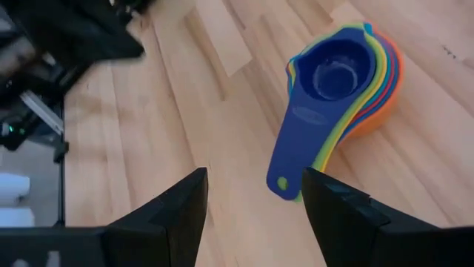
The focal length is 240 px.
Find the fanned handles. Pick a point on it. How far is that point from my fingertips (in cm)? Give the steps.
Where the fingertips would meet: pixel (258, 176), depth ≈ 10.9 cm
Fanned handles: pixel (297, 160), depth ≈ 17.7 cm
Forward = object depth - fingertip depth = 17.7 - 10.9 = 6.8 cm
Right of the fingertips ≈ 3.5 cm
Down from the fingertips ≈ 0.0 cm
Straight-line distance = √(forward² + right² + down²) = √(6.8² + 3.5² + 0.0²) = 7.6 cm
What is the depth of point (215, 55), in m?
0.349
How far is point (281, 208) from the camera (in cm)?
24.0
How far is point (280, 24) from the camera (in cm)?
30.0
